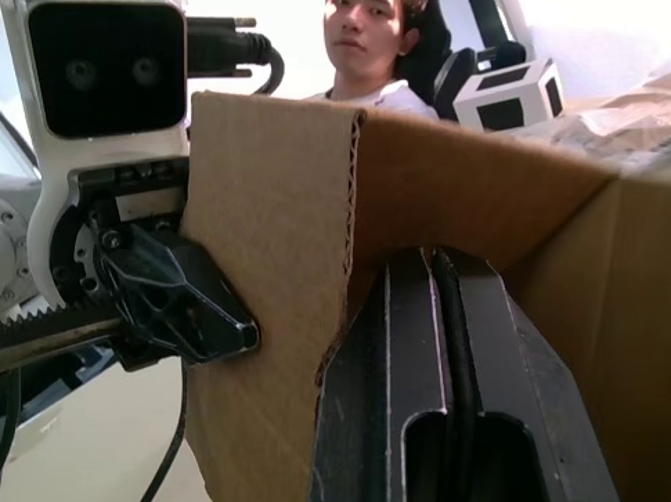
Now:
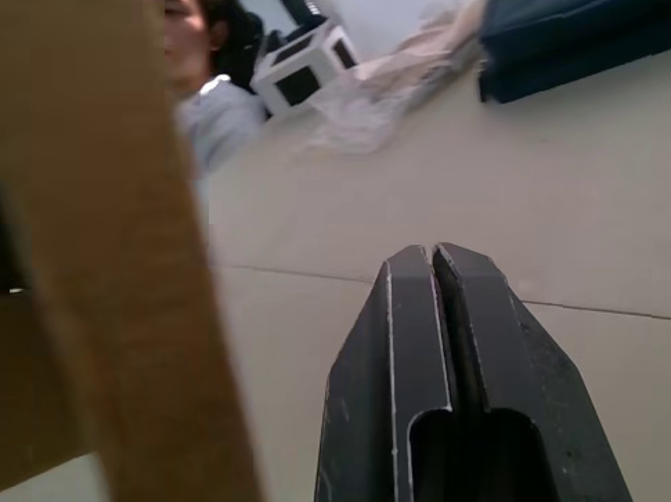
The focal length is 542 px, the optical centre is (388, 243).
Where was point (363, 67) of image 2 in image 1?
[587, 116]
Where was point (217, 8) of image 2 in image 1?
[417, 17]
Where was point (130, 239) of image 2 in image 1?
moved
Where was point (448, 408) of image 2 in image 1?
on the gripper
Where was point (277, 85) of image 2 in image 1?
[478, 109]
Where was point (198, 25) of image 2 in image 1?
[396, 29]
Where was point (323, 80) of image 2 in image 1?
[529, 116]
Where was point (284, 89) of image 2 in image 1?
[482, 114]
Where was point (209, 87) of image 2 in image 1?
[390, 90]
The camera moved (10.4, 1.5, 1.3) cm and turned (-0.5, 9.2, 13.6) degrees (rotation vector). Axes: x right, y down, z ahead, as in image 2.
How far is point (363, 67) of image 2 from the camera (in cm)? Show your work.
Same point in image 1: (587, 116)
Lens distortion: small
With the camera's turn undone = (587, 116) rotated by (0.5, -9.2, -13.6) degrees = (460, 85)
Disparity in x = 460 − 363 = 97 px
Pixels from centre = 460 − 388 = 72 px
Depth = (focal length × move right − pixels from centre × move ahead) / disparity = (542 × 10.4 − 72 × 1.3) / 97 = (5636.8 − 93.6) / 97 = 5543.2 / 97 = 57.1 cm
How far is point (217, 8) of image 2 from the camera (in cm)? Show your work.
Same point in image 1: (417, 17)
Lens distortion: small
With the camera's turn undone = (417, 17) rotated by (0.5, -9.2, -13.6) degrees = (275, 19)
Disparity in x = 275 − 217 = 58 px
Pixels from centre = 275 − 388 = -113 px
Depth = (focal length × move right − pixels from centre × move ahead) / disparity = (542 × 10.4 − (-113) × 1.3) / 58 = (5636.8 − (-146.9)) / 58 = 5783.7 / 58 = 99.7 cm
